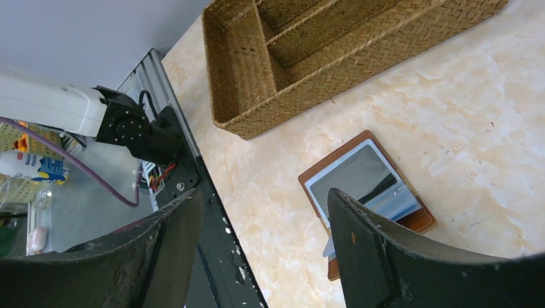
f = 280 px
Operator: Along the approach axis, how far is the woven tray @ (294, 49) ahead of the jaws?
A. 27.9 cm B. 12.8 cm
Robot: A. 27.9 cm
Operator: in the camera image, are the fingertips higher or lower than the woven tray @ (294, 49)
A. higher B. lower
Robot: B. lower
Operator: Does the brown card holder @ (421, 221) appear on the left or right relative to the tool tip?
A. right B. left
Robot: A. right
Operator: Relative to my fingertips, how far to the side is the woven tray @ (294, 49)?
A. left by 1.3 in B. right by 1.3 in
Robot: B. right by 1.3 in
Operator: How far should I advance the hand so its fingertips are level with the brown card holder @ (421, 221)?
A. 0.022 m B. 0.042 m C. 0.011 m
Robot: B. 0.042 m
